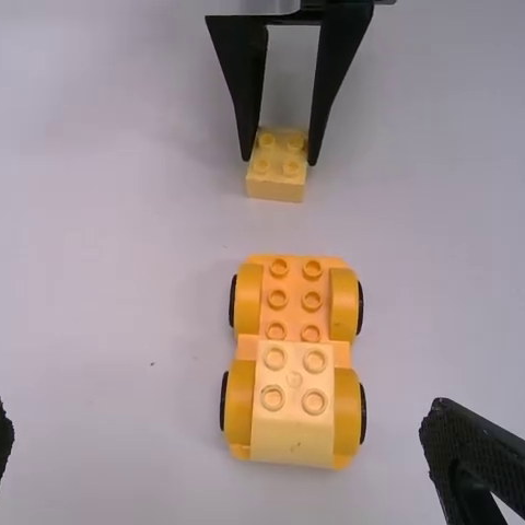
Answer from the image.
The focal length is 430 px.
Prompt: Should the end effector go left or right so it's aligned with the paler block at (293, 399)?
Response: right

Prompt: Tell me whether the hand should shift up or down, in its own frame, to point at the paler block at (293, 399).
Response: down

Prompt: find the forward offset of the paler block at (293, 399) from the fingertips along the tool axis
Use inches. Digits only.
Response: 2.2

